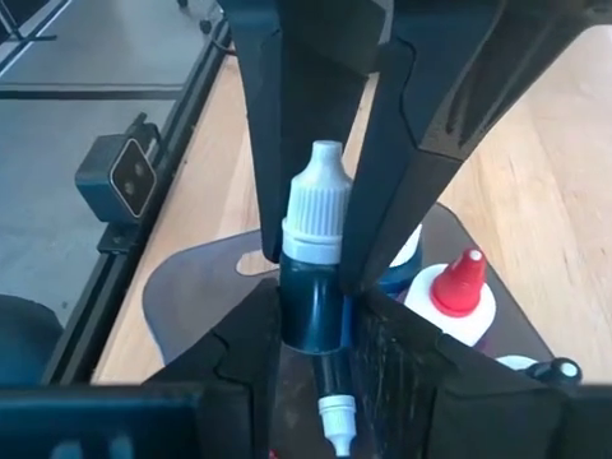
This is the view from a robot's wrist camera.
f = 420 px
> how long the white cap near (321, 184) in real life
About 2.9 cm, I think.
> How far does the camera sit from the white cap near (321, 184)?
About 9.3 cm from the camera.
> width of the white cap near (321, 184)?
I'd put it at 1.3 cm.
